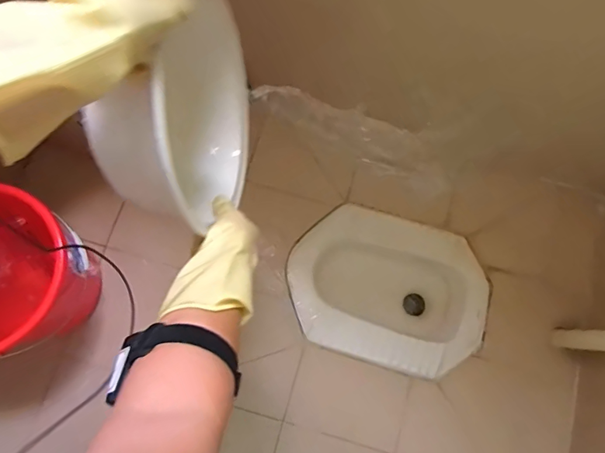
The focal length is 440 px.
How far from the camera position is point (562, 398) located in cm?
120.6

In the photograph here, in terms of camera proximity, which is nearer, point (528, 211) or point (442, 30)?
point (442, 30)

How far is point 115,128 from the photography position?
44.9 cm

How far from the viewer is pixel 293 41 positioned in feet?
2.419

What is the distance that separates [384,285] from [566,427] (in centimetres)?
60.8

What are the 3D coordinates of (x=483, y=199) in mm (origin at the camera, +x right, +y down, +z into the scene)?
(527, -79, 1291)

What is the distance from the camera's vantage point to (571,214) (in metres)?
1.193

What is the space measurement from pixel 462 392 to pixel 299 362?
526mm

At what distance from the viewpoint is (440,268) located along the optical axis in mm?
1287

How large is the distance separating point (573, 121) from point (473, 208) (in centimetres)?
33.6

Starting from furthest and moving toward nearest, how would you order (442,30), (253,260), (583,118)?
(583,118) → (442,30) → (253,260)

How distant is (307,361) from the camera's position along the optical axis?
3.935ft

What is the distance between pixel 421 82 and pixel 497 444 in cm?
105.7

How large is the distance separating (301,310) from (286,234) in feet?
0.719

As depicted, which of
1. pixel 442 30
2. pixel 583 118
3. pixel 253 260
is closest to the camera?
pixel 253 260

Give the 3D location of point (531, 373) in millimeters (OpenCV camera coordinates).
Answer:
(645, 414, 1248)

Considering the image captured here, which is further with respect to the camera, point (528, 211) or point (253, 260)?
point (528, 211)

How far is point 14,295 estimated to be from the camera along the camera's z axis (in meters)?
0.965

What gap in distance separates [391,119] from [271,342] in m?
0.695

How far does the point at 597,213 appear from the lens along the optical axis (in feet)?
3.805

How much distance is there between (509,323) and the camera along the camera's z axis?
1.274 metres

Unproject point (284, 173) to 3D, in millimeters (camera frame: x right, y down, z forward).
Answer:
(-52, -156, 1289)
